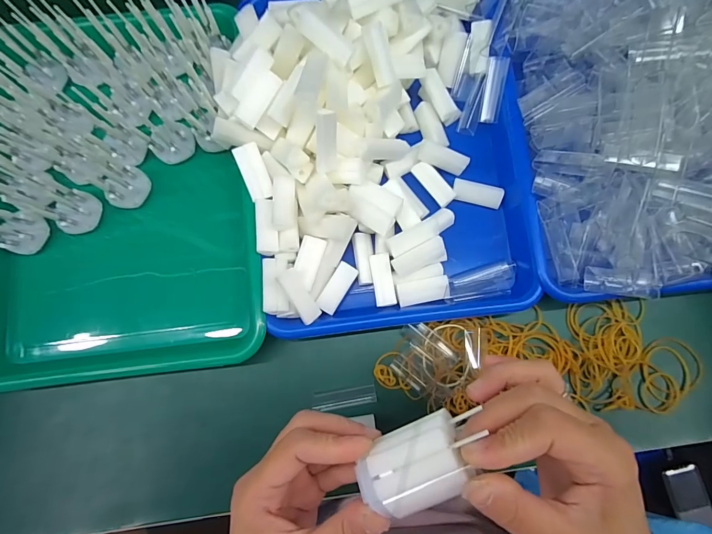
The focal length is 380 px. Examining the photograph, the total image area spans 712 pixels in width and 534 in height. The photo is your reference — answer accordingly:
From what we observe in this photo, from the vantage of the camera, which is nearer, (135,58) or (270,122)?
(270,122)

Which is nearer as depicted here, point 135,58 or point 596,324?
point 596,324

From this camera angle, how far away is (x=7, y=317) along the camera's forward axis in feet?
1.15

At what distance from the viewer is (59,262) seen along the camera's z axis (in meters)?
0.37

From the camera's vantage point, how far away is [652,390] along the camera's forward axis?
1.020 ft

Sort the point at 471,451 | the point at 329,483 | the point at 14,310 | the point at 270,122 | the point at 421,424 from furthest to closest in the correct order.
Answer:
the point at 14,310 > the point at 270,122 > the point at 329,483 > the point at 421,424 > the point at 471,451

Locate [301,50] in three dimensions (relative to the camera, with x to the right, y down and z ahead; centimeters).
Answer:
(-4.3, -17.7, 32.2)

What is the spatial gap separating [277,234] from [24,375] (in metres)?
0.24

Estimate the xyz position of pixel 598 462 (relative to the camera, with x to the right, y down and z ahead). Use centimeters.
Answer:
(11.2, 9.0, 16.2)

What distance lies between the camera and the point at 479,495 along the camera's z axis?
0.557 ft

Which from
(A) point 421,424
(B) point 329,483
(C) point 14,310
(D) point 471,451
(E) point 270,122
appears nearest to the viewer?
(D) point 471,451

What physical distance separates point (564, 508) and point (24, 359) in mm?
425

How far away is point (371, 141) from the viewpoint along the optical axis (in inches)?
13.00

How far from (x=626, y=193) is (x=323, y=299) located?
0.26m

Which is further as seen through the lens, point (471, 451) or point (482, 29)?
point (482, 29)

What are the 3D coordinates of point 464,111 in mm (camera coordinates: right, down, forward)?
(105, -148, 360)

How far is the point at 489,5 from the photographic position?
358 millimetres

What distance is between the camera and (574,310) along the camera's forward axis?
0.33 metres

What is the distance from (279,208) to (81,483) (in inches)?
11.78

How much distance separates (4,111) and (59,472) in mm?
314

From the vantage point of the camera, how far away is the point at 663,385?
311 millimetres

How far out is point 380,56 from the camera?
313 millimetres

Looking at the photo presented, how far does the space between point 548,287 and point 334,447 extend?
0.22 meters
